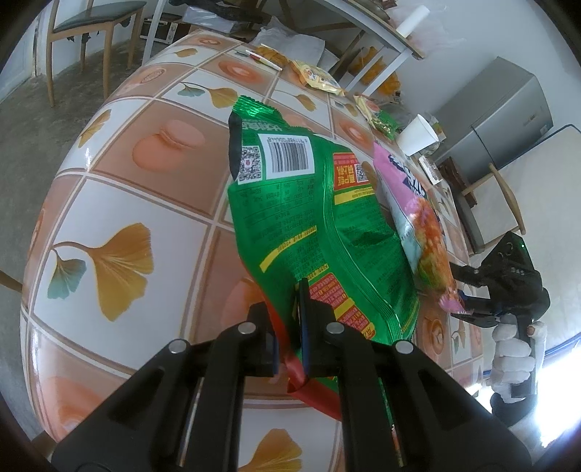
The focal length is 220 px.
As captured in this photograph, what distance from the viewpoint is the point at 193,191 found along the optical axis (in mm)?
133

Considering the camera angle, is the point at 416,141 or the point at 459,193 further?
the point at 459,193

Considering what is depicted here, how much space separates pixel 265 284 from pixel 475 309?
28.7 cm

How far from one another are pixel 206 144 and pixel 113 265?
0.372 feet

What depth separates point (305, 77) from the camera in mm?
323

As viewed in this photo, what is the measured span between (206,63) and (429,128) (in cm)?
46.6

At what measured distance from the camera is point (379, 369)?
0.062m

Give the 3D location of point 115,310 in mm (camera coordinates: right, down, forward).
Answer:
(-85, 38, 78)

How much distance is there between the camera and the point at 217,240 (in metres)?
0.128

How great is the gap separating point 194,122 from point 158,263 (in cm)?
12.4

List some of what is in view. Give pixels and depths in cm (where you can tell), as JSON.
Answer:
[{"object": "white paper cup", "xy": [418, 134], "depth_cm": 38.8}, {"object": "green snack bag", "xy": [305, 203]}, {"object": "patterned table", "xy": [120, 203], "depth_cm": 10.2}, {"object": "pink snack bag", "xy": [410, 203]}]

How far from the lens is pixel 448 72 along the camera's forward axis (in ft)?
4.271

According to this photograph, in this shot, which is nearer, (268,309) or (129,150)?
(268,309)

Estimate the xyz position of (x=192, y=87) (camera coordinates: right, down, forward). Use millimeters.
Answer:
(-104, -150, 181)

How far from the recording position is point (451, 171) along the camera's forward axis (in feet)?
3.914

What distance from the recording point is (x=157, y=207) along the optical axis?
0.115m

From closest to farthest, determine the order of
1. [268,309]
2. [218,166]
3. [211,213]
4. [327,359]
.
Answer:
[327,359] → [268,309] → [211,213] → [218,166]

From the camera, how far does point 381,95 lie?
1.344m
